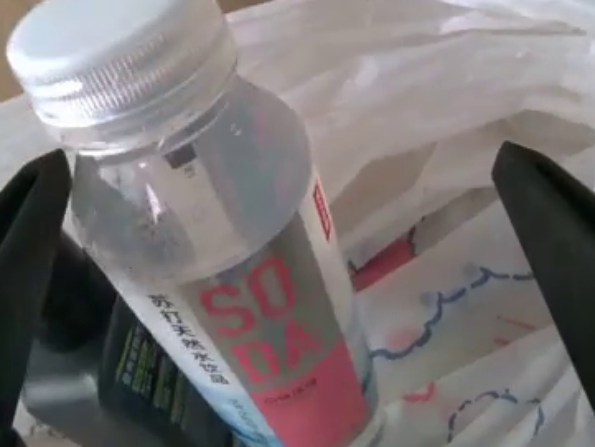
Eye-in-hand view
nearest pick (the spot at (x=590, y=225), the spot at (x=287, y=358))	the spot at (x=590, y=225)
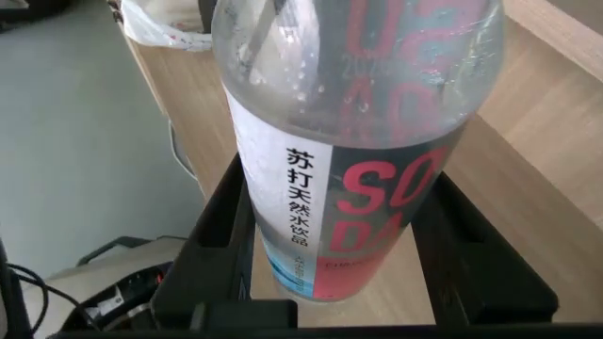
nearest pick (the spot at (x=27, y=123), the bottle seen at (x=358, y=132))	the bottle seen at (x=358, y=132)
